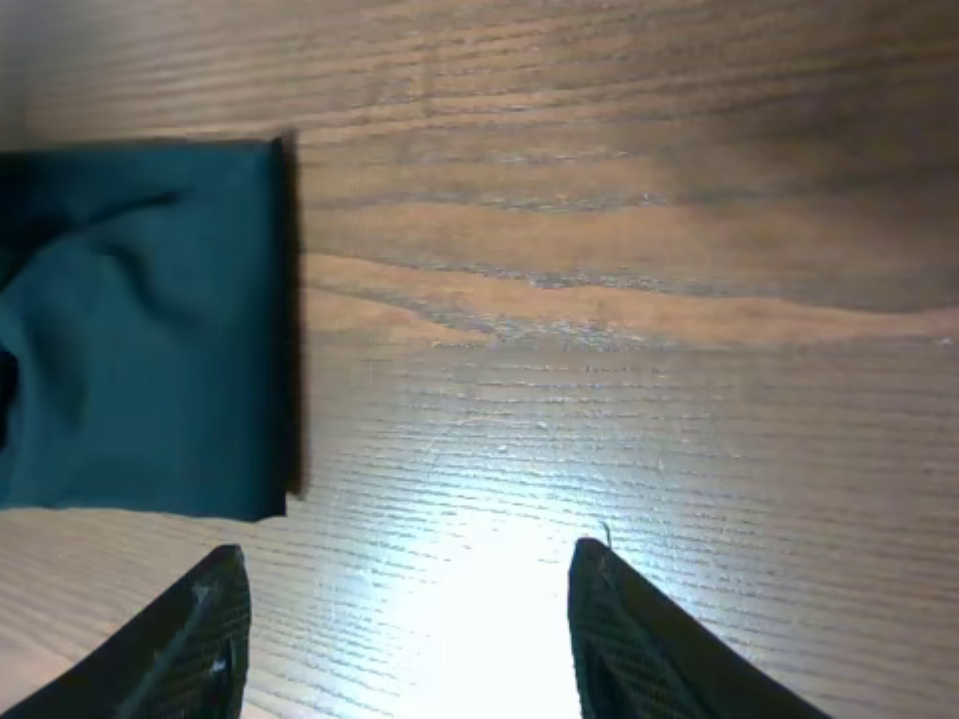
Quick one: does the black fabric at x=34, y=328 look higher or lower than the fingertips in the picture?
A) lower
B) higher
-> B)
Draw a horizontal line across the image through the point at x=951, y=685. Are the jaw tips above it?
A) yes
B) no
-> A)
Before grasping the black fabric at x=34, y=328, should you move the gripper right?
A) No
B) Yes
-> A)
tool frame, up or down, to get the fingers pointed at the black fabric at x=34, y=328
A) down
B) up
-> A)
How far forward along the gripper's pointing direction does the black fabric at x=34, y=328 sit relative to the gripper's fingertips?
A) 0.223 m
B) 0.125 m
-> A)
